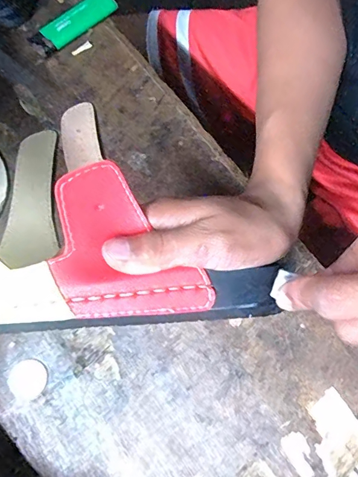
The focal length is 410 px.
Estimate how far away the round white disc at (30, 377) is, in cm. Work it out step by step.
Endpoints: (27, 359), (27, 401)
Real size ~ 3.0 cm
Size in the image = 401 - 359 = 42 px
Depth = focal length * real size / size in the image = 410 * 3.0 / 42 = 29.3 cm
